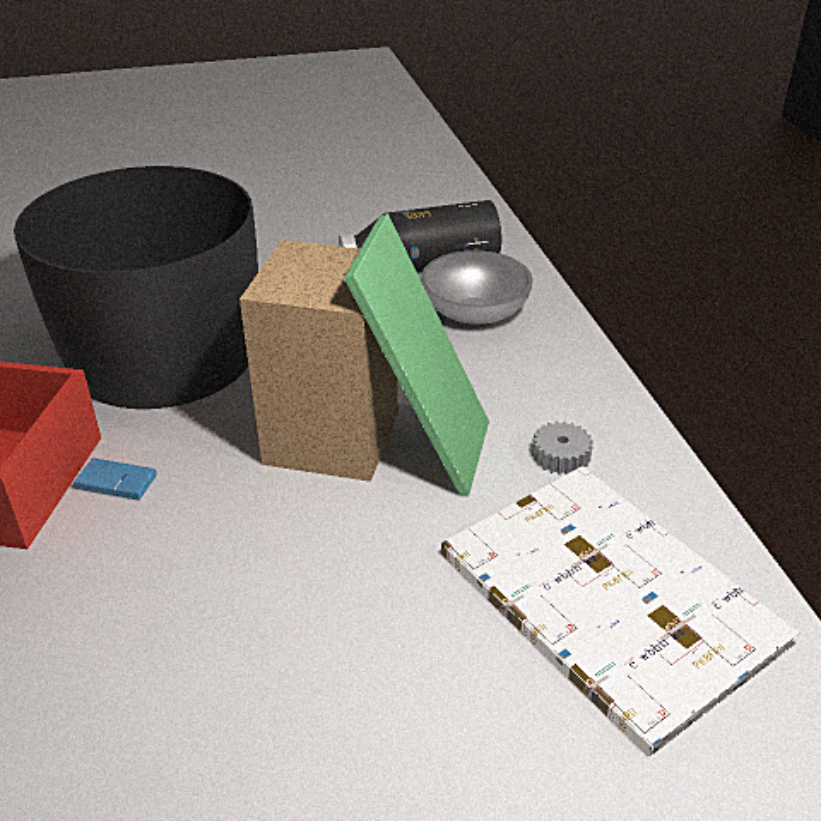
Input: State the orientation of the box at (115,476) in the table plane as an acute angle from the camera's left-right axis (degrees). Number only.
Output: 14
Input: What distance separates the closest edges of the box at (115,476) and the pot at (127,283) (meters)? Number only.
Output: 0.071
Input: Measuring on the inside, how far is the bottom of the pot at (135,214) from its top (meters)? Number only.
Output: 0.139
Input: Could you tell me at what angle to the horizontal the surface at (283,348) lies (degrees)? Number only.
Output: 90
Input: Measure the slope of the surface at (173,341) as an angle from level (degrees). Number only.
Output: 85
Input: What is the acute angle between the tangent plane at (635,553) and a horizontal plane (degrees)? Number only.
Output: 0
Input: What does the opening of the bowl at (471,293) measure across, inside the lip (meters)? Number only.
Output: 0.101
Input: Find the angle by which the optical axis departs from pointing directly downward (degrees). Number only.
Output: 52
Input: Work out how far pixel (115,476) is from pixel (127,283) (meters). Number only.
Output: 0.151
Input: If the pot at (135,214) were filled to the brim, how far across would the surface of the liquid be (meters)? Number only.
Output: 0.190
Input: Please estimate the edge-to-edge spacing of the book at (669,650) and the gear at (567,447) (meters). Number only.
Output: 0.005
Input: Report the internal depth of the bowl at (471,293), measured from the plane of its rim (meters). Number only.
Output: 0.037
